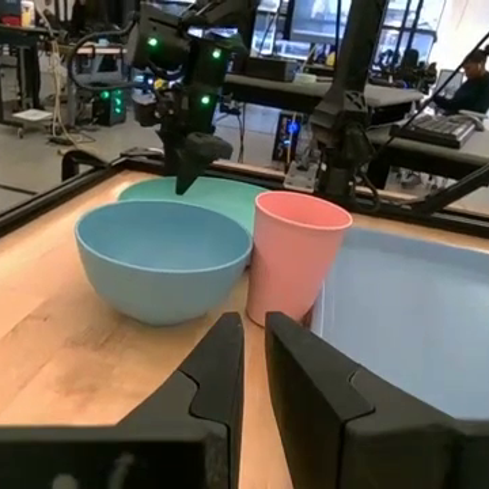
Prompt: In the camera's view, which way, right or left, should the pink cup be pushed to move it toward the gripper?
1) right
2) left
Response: 2

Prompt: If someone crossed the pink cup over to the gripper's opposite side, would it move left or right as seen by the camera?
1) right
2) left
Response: 2

